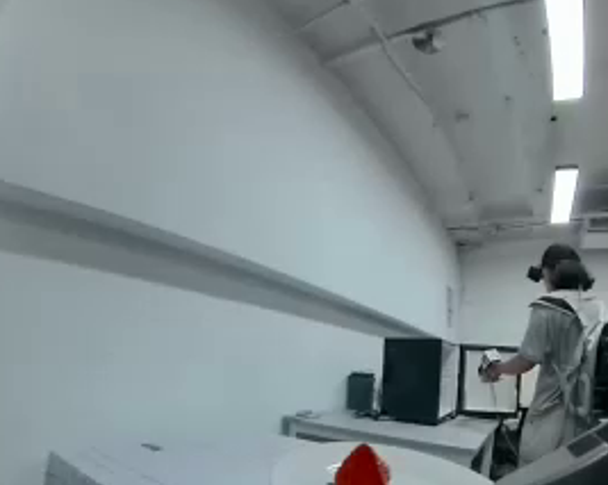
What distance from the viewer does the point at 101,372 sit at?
0.925m

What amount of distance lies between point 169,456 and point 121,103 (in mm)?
1113

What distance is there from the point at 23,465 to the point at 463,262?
4424 millimetres

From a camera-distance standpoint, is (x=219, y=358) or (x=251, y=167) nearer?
(x=219, y=358)

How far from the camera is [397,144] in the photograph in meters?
2.876

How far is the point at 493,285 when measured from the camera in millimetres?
3819

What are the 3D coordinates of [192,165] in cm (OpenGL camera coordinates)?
(-39.3, 29.0, -125.8)

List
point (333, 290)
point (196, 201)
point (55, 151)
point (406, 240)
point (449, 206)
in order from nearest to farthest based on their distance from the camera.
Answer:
1. point (55, 151)
2. point (196, 201)
3. point (333, 290)
4. point (406, 240)
5. point (449, 206)

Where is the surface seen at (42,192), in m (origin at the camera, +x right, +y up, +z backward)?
(-0.693, 0.179, -0.830)

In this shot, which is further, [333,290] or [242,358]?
[333,290]

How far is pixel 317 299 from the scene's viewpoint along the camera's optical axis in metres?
1.867

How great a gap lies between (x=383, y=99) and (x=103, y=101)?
1928 mm

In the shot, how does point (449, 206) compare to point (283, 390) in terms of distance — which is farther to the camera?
point (449, 206)

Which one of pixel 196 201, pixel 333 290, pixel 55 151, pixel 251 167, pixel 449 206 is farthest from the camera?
pixel 449 206

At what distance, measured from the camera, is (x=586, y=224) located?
3.228 m

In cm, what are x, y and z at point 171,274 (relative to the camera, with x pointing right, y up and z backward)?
(-48.1, -10.0, -122.4)

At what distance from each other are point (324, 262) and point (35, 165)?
1320 mm

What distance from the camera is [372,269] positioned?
7.258 ft

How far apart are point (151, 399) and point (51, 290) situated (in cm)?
48.7

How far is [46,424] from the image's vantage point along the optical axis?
0.745 meters

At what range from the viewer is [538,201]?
3275 mm

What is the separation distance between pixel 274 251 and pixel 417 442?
3.337 ft

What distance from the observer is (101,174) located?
3.185 ft
